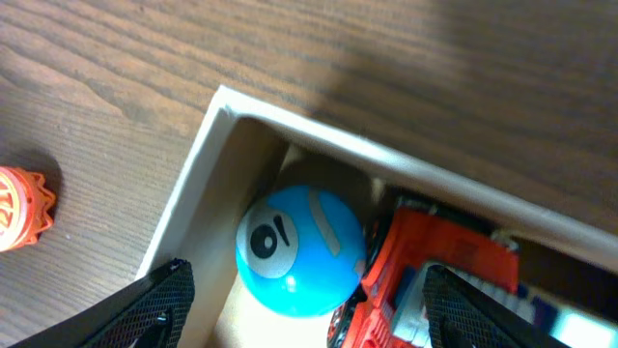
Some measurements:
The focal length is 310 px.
Q: In the left-right direction, how far is the orange toy at (26, 199) from the fingers?
A: 16.2 centimeters left, more or less.
Q: What's the remaining forward stroke to the orange toy at (26, 199)?
A: 8.3 centimeters in the pointing direction.
